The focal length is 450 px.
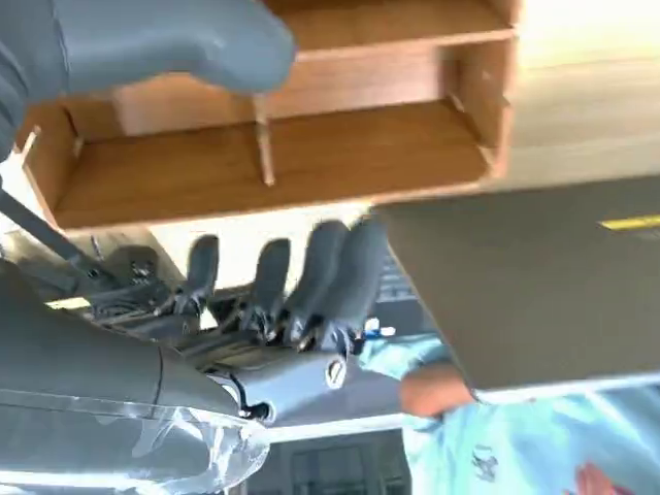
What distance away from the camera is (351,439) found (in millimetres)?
3669

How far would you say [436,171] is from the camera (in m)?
0.211

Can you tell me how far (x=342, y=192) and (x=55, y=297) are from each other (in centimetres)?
28.5

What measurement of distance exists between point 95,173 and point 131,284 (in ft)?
0.553

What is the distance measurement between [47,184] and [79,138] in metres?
0.044

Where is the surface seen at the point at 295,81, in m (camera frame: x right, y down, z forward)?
(-0.018, -0.083, 0.223)

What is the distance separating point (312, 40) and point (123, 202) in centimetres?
11.0

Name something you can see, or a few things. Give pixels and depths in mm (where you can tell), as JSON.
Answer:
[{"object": "dark card", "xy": [571, 278]}, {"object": "tray", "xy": [271, 165], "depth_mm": 201}]

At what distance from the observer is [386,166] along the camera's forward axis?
21.3 cm

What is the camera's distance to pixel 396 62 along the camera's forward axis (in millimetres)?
225

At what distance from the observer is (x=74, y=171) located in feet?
0.699

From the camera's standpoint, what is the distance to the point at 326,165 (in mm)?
214

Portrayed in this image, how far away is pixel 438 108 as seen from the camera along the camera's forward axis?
0.239 meters

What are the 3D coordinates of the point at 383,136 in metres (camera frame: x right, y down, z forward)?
(0.026, -0.055, 0.226)

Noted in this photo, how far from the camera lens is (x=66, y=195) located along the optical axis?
0.664 feet
